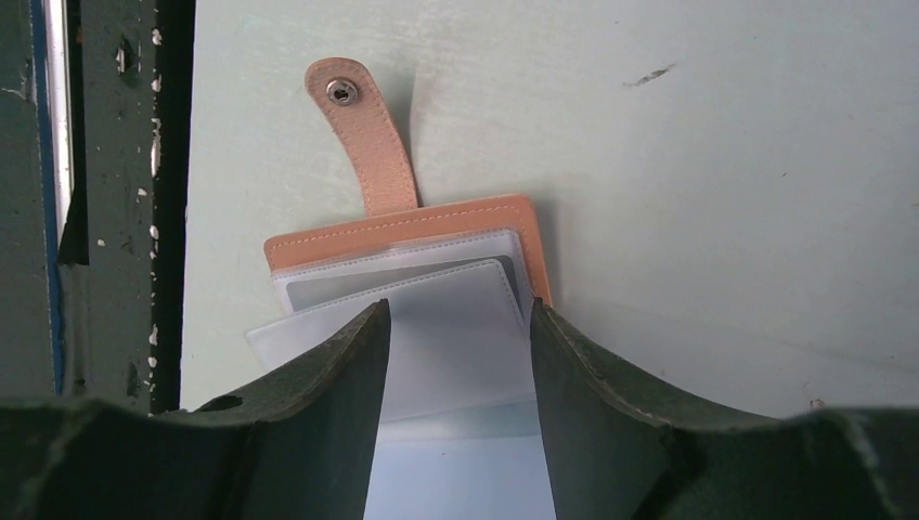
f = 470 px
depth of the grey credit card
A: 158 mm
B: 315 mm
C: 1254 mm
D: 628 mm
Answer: A
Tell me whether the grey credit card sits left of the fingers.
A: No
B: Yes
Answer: B
